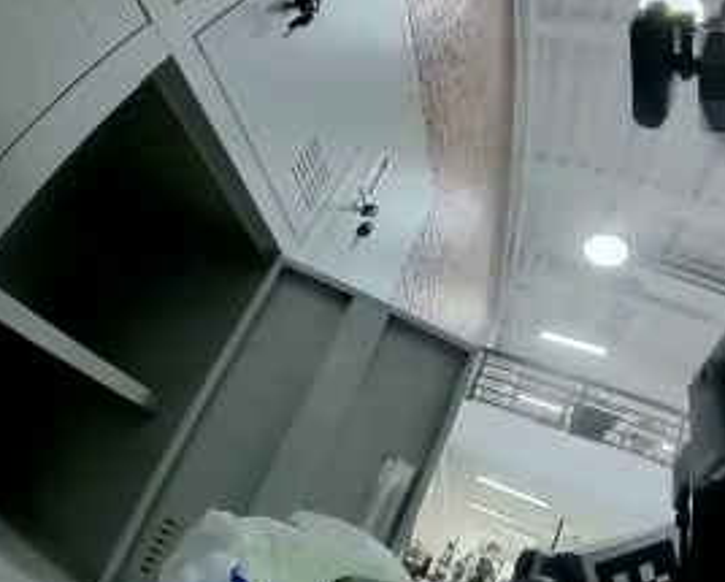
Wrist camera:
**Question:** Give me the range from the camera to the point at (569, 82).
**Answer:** 3913 mm

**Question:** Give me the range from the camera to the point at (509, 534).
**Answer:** 4438 mm

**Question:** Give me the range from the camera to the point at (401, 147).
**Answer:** 743 mm

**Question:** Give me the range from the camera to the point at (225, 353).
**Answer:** 419 mm

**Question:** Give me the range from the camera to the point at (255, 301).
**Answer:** 452 mm

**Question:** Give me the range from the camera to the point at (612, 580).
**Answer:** 147 mm

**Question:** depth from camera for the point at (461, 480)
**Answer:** 4973 mm

